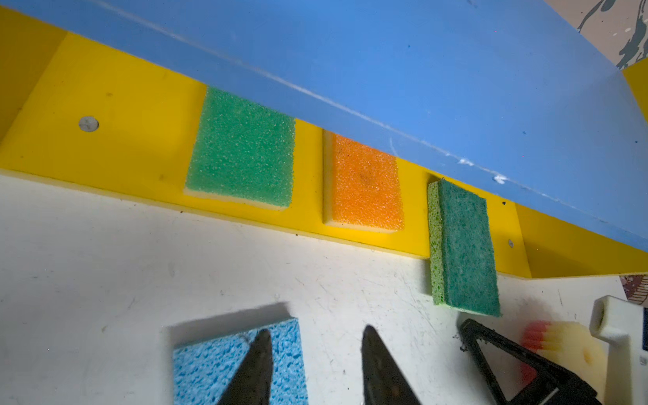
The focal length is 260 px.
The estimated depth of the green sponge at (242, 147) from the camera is 18 centimetres.
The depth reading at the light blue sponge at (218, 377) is 15 centimetres.
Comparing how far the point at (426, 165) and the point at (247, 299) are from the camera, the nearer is the point at (426, 165).
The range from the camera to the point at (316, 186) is 22 centimetres.
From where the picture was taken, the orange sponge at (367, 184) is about 22 centimetres away.
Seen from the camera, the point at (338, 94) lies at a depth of 8 centimetres.
